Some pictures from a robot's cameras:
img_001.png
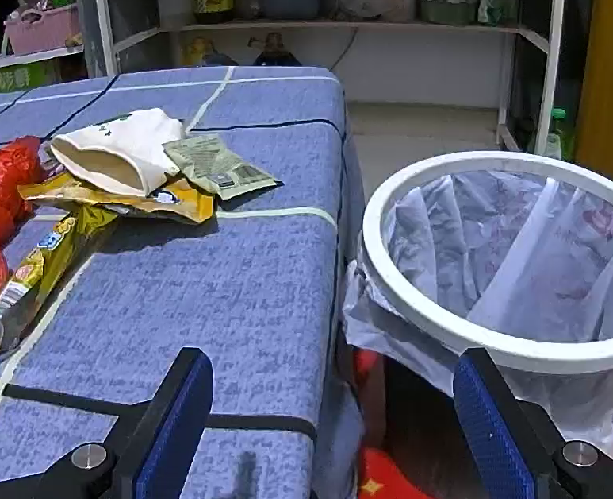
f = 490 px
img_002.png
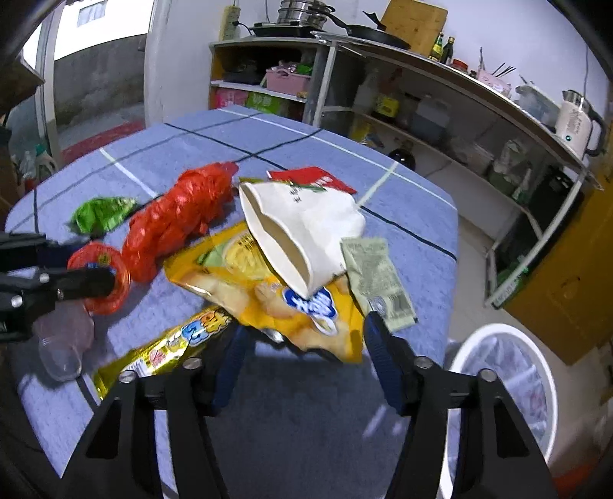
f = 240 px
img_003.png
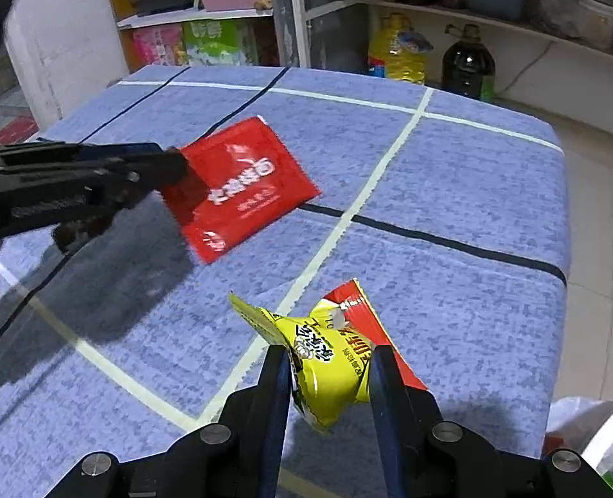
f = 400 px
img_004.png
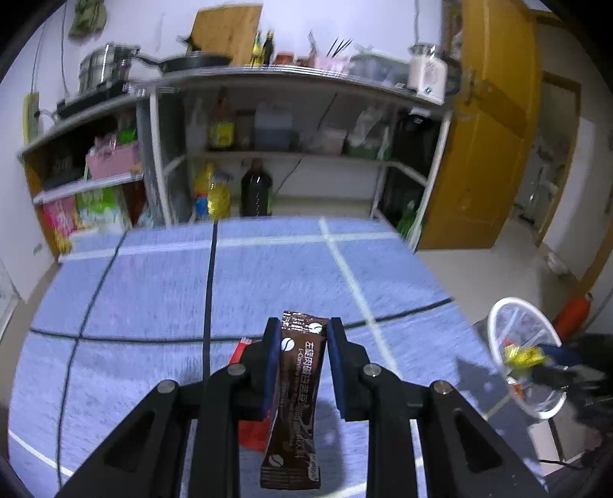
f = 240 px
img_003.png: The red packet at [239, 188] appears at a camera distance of 23.6 cm.
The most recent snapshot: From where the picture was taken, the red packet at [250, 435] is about 13.8 cm away.
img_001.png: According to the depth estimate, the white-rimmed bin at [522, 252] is 41.1 cm from the camera.
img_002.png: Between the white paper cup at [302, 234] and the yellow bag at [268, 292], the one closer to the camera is the yellow bag.
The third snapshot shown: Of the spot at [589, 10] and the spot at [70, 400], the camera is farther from the spot at [589, 10].
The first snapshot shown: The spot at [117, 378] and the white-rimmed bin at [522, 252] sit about 35.3 cm from each other.
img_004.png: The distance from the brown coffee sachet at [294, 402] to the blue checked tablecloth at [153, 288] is 22.7 cm.
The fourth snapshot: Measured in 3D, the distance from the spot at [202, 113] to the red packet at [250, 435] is 100.5 cm.
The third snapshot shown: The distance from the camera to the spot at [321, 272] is 21.6 cm.
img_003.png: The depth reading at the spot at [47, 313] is 21.5 cm.
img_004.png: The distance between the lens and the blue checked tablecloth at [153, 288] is 23.7 cm.
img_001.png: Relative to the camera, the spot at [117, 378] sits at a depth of 20.1 cm.
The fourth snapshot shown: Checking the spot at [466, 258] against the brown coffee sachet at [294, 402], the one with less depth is the brown coffee sachet at [294, 402].
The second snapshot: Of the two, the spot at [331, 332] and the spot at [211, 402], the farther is the spot at [331, 332].
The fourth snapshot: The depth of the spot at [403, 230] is 105.3 cm.
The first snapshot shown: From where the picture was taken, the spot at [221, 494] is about 15.5 cm away.
